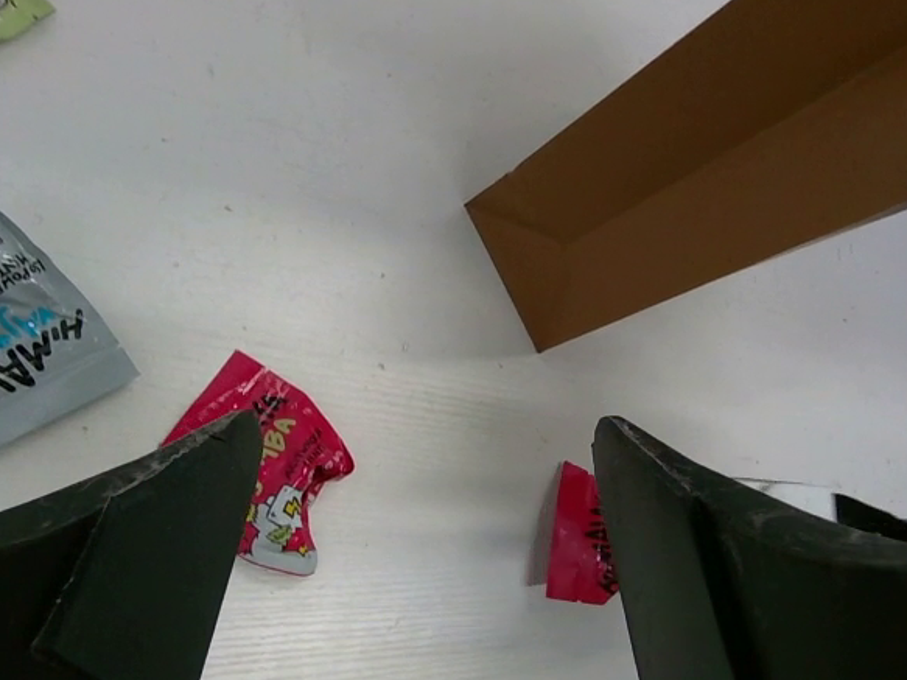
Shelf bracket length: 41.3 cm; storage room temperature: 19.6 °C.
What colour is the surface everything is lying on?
White.
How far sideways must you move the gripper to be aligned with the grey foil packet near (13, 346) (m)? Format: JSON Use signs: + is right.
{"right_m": -0.188}
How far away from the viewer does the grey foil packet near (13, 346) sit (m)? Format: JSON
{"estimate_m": 0.270}
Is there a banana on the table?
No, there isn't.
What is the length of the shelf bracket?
The shelf bracket is 41.3 cm long.
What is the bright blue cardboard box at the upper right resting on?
The box is brown, not blue; it's on a white surface.
